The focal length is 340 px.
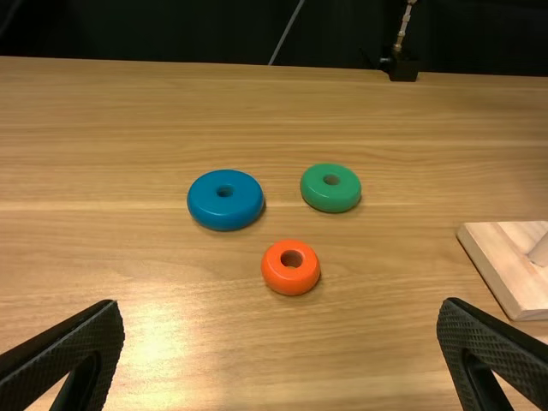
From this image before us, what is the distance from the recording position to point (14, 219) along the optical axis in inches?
11.01

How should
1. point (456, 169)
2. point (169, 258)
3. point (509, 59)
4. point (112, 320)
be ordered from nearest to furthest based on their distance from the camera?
point (112, 320), point (169, 258), point (456, 169), point (509, 59)

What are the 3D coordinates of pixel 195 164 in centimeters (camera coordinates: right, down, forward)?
(-8.5, -4.1, 35.3)

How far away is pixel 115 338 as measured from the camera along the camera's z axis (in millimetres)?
77

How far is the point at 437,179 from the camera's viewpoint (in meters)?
0.36

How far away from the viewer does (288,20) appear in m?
0.61

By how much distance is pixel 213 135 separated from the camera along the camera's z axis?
397 millimetres

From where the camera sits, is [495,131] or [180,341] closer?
[180,341]

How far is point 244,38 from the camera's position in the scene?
2.023 feet

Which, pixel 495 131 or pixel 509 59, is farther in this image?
pixel 509 59

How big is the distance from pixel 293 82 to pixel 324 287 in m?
0.37

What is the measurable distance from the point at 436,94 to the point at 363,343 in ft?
1.50

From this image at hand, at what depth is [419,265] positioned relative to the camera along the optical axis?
0.27 meters

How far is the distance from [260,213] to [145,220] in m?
0.10

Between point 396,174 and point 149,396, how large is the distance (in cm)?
30.4

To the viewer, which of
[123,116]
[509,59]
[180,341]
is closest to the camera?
[180,341]

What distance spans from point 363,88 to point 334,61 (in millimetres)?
179

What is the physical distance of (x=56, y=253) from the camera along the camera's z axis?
25.6cm

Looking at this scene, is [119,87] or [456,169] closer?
[456,169]

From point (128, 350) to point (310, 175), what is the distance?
207 mm

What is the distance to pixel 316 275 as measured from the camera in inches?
9.45

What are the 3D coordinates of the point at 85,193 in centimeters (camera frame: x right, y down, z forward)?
(-17.8, -0.9, 30.9)

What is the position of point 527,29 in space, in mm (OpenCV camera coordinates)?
(496, -345, 656)
